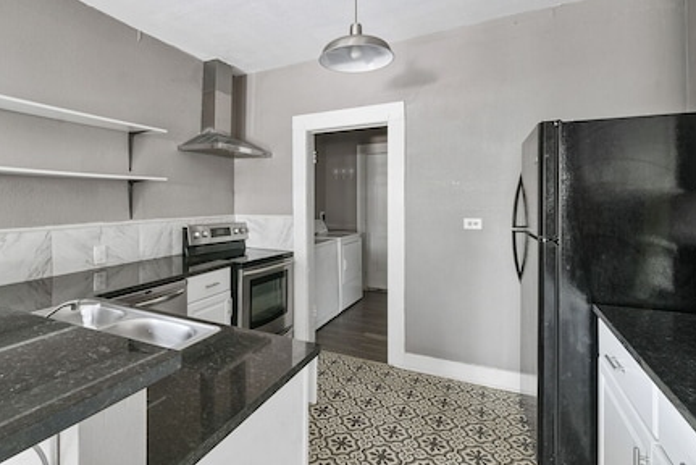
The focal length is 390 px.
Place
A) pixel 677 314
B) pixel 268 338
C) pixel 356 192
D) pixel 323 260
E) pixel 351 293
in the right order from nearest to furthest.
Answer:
pixel 268 338
pixel 677 314
pixel 323 260
pixel 351 293
pixel 356 192

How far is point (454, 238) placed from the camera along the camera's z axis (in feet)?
9.54

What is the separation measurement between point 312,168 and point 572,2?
220cm

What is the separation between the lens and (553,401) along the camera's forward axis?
1.91 meters

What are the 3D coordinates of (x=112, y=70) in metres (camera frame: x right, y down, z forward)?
(-1.62, -1.11, 2.40)

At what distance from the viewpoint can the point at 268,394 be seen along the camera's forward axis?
0.99 m

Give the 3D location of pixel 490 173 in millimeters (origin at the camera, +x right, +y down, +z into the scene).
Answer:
(979, -431, 2763)

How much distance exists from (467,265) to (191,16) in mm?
2605

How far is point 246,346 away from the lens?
1.26m

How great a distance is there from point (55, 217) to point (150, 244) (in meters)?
0.69

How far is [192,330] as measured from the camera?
1.40 metres

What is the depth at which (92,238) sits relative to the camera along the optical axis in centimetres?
237

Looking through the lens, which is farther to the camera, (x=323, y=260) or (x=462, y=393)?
(x=323, y=260)

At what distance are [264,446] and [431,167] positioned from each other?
2317mm

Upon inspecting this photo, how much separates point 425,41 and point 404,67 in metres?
0.24

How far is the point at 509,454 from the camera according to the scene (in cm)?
219

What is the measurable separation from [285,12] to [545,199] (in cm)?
196

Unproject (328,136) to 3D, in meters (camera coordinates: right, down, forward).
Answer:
(-0.29, -1.36, 5.25)

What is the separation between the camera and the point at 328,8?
2.39 meters

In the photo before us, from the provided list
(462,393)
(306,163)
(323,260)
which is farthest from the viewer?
(323,260)

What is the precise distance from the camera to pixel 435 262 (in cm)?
298

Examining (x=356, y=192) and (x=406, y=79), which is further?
(x=356, y=192)

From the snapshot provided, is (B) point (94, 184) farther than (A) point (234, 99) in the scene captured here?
No
